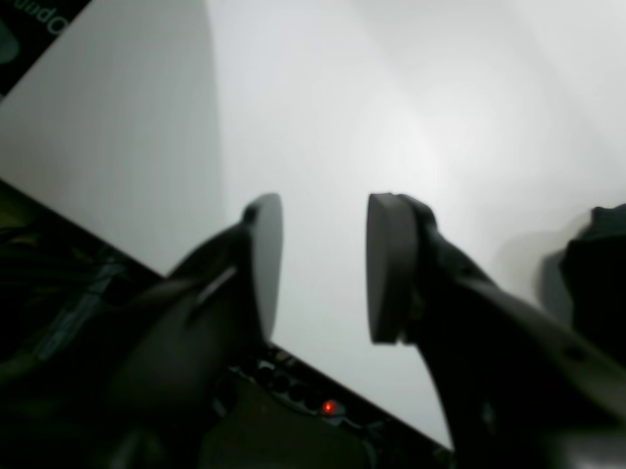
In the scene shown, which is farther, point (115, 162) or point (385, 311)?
point (115, 162)

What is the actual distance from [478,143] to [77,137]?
0.24 m

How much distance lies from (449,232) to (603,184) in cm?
10.6

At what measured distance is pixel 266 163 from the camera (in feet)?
0.68

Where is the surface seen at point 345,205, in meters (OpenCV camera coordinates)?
(0.019, -0.017, 0.203)

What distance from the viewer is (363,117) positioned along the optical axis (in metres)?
0.22

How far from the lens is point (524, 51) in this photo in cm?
22.9

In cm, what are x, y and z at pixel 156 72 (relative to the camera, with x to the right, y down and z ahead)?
(-9.4, -9.7, 21.8)

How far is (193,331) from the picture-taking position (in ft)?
0.23

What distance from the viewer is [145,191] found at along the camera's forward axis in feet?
0.66

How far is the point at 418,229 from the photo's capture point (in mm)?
89

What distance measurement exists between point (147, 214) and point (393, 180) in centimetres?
14.0

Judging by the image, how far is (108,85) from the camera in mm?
215

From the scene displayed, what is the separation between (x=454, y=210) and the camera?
0.672ft

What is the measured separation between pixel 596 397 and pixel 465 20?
259 millimetres

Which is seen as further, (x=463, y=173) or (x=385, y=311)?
(x=463, y=173)

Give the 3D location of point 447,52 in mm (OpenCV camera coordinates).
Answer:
(88, -119, 228)

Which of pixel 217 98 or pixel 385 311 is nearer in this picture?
pixel 385 311

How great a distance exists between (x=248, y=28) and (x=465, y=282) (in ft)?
0.72

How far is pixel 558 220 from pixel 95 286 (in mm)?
931

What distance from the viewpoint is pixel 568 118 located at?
0.22 meters
